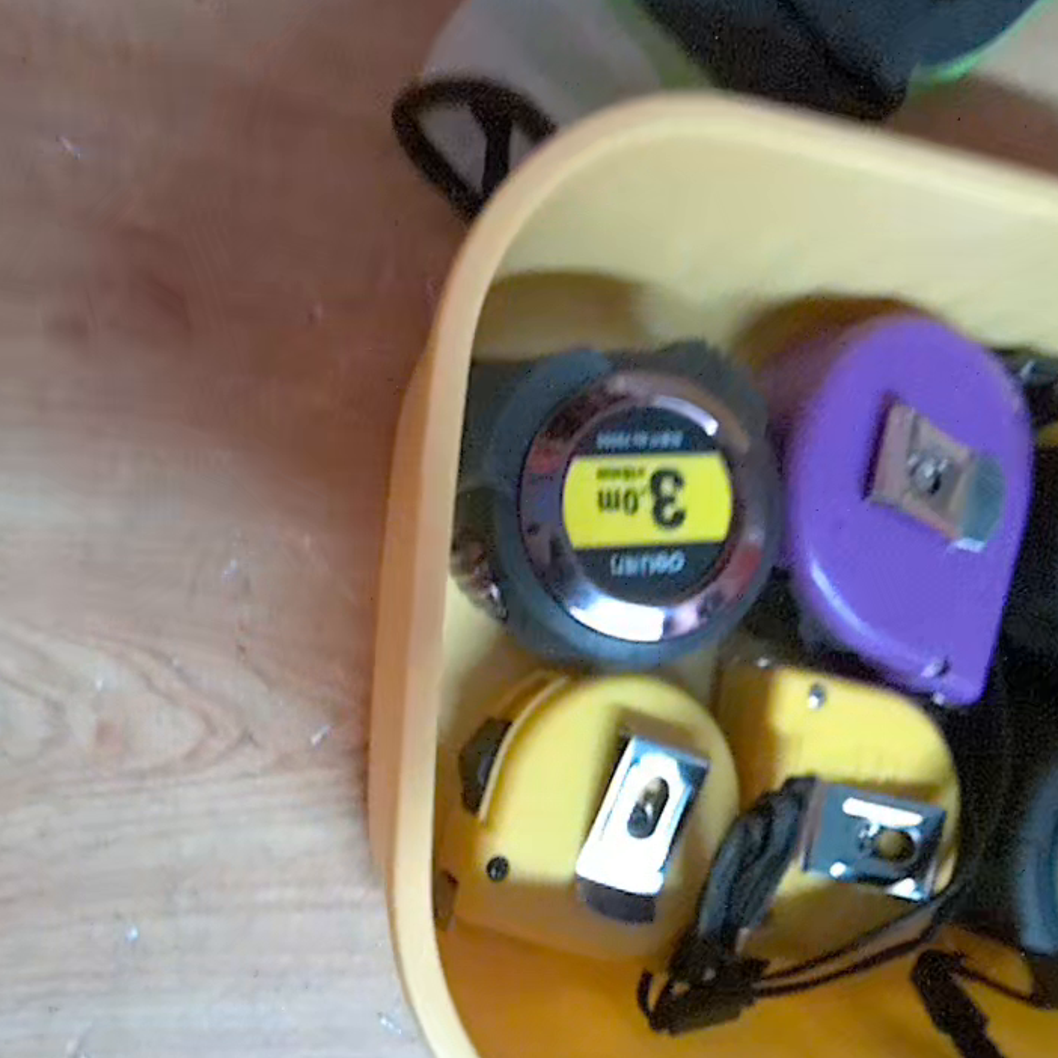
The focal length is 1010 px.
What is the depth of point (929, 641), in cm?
21.9
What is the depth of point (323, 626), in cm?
21.5
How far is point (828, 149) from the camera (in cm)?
17.6
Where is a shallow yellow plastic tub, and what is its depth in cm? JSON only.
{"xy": [701, 213], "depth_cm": 19.4}
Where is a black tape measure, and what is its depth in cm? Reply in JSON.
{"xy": [611, 464], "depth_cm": 19.2}
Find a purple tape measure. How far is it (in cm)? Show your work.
Position in the image: (903, 413)
Opposite edges: (886, 316), (935, 700)
Apparent span = sqrt((935 - 886)^2 + (700 - 316)^2) = 387 px
True span ≈ 7.9 cm
Depth = focal length * true span / apparent span = 1010 * 7.9 / 387 = 20.6 cm
